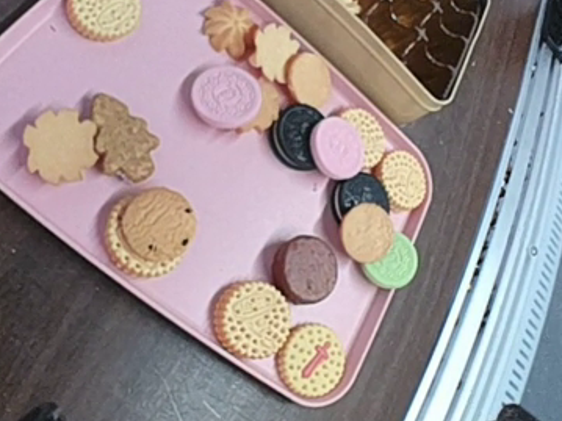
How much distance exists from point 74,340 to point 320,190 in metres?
0.192

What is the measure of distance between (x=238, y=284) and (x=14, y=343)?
0.444 ft

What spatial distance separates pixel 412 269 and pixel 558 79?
0.405 m

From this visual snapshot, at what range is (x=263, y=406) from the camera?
1.043ft

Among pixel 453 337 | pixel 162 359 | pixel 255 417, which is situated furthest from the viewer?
pixel 453 337

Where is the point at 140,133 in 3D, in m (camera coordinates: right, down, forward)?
(-0.082, -0.044, 0.298)

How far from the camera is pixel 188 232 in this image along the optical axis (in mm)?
293

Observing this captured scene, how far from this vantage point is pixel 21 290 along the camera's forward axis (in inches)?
10.20

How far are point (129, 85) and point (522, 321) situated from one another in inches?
15.78

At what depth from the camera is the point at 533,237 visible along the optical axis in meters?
0.495

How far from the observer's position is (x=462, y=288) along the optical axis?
428 mm

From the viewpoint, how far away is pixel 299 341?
1.078 ft

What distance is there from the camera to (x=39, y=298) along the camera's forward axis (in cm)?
26.4

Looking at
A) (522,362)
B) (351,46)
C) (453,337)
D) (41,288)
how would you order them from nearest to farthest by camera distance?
(41,288) → (351,46) → (453,337) → (522,362)

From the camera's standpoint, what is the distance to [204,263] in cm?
31.4

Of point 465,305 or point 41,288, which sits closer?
point 41,288

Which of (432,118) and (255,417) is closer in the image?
(255,417)

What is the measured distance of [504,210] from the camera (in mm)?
481

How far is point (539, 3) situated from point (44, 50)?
25.27 inches

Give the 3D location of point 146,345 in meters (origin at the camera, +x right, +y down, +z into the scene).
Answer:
(-0.076, 0.078, 0.289)

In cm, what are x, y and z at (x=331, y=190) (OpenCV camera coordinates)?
(3.5, -1.4, 37.3)

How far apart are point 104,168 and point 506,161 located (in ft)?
1.283

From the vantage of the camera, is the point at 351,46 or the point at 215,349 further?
the point at 351,46
